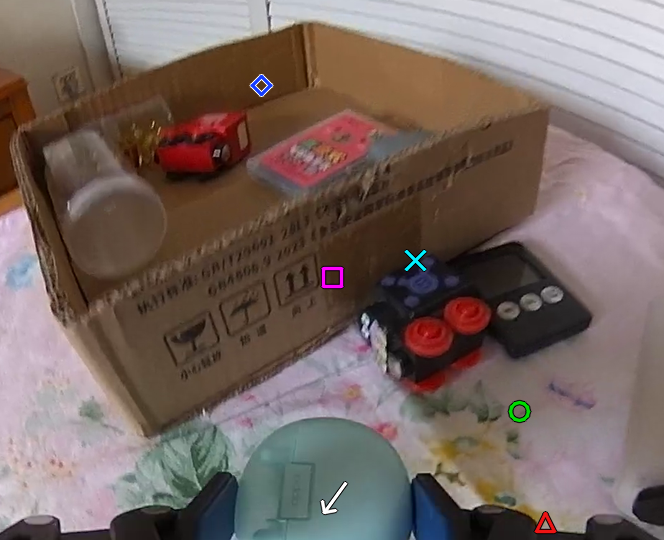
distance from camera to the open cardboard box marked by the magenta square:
0.23 m
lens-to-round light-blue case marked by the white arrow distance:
0.13 m
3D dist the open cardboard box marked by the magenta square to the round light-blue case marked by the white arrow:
0.12 m
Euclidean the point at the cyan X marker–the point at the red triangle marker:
0.14 m
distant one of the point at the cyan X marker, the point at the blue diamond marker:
the point at the blue diamond marker
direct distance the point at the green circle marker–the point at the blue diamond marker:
0.34 m
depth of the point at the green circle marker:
0.22 m
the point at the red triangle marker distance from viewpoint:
0.18 m
